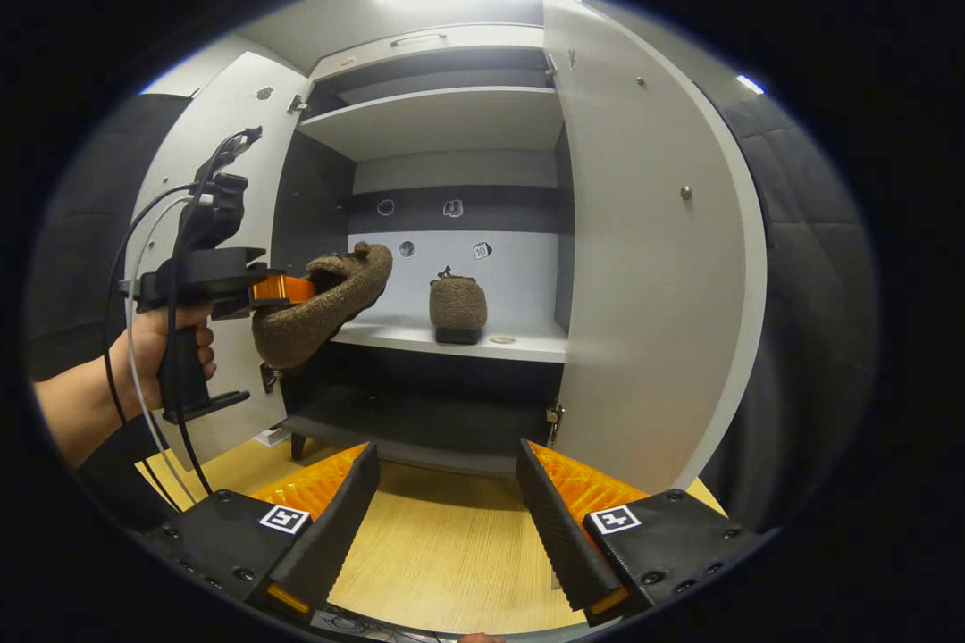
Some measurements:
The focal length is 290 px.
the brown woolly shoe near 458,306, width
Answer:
6.7 cm.
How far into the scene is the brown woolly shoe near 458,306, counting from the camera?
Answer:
32.8 cm.
